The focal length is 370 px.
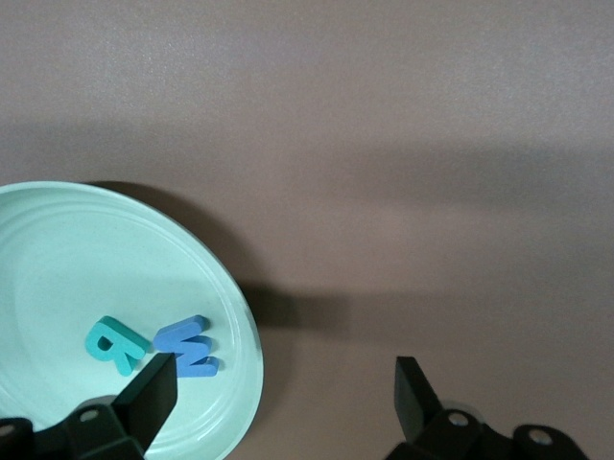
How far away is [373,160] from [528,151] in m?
0.08

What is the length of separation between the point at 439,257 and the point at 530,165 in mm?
66

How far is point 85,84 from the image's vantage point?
0.619 ft

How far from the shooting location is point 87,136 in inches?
7.73

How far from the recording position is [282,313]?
8.69 inches

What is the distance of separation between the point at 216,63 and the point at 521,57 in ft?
0.48

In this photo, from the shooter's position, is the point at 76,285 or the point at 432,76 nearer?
the point at 432,76

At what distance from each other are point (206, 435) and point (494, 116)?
0.816ft

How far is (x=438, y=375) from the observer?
229 mm

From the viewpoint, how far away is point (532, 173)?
0.19m

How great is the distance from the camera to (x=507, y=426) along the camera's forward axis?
23.7 cm

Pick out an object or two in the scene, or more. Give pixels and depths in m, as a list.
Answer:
- teal letter (116, 345): 0.218 m
- blue letter (187, 347): 0.216 m
- mint green plate (59, 259): 0.213 m

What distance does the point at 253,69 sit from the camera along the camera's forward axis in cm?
18.3

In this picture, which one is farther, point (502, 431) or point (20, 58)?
point (502, 431)

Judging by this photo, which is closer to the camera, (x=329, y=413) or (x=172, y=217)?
(x=172, y=217)

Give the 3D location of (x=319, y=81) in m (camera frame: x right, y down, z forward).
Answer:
(0.005, -0.075, 0.183)

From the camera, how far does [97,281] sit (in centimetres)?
21.6

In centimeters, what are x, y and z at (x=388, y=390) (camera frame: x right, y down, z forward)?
(4.9, 9.9, 23.4)
